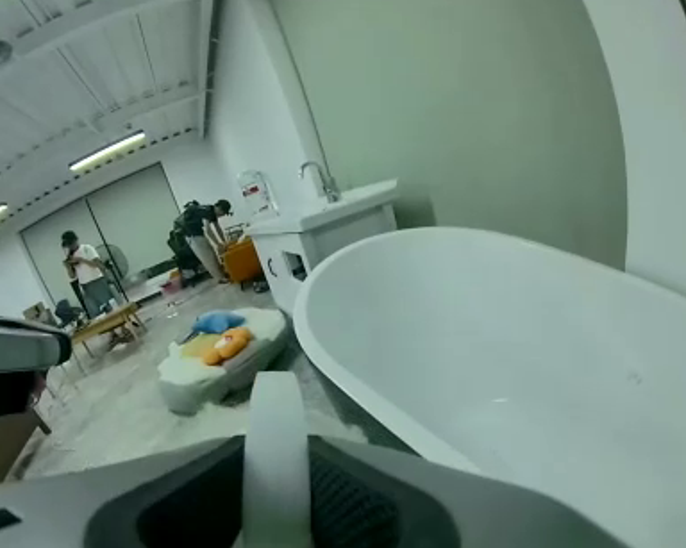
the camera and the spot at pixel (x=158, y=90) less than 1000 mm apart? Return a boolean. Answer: false
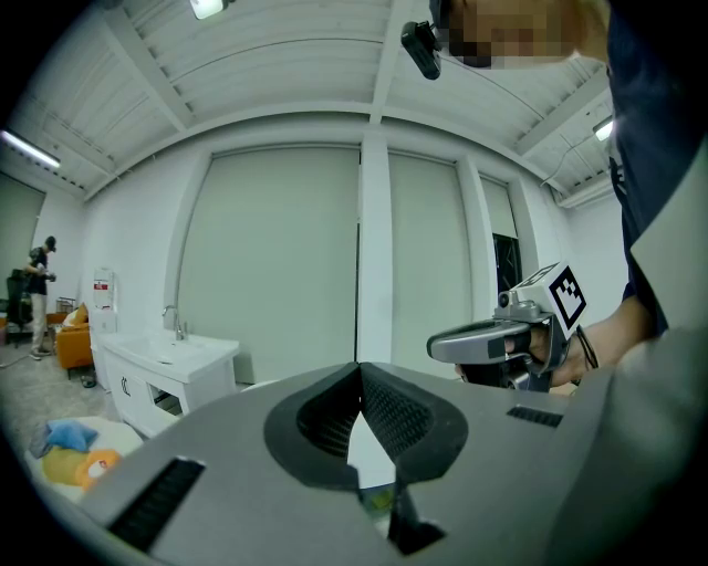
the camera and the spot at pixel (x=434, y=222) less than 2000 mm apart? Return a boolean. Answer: true
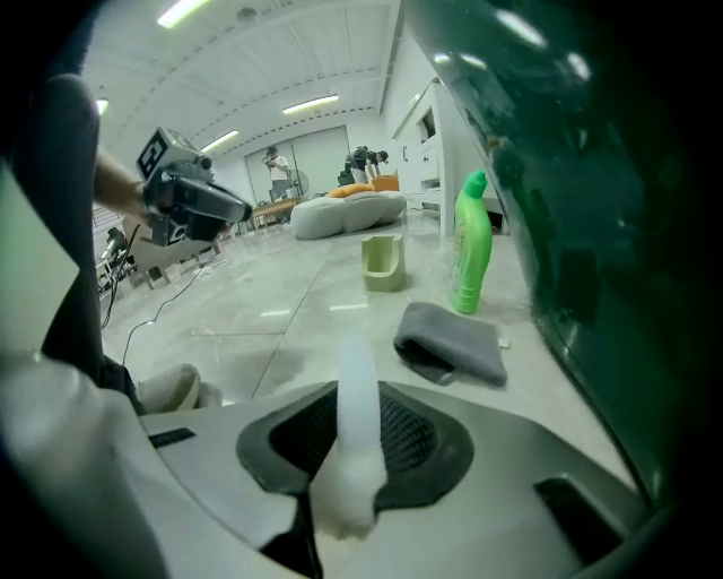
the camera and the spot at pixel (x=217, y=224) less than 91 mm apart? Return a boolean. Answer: false
